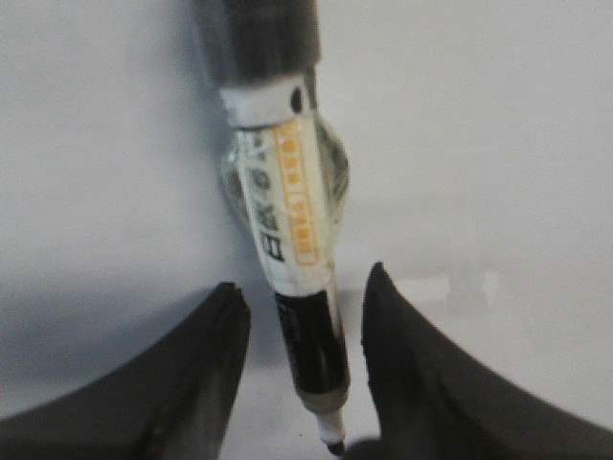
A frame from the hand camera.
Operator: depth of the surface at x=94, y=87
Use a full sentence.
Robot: The range from the camera to the surface at x=94, y=87 is 110 millimetres.
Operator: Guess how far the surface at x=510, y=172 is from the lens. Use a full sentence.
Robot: The surface at x=510, y=172 has a depth from the camera of 127 millimetres.
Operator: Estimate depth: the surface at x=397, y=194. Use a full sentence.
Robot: From the lens, the surface at x=397, y=194 is about 128 millimetres away.
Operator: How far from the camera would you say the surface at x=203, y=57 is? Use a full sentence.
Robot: The distance between the lens and the surface at x=203, y=57 is 91 millimetres.
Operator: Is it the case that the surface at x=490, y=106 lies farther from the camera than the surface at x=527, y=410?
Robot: yes
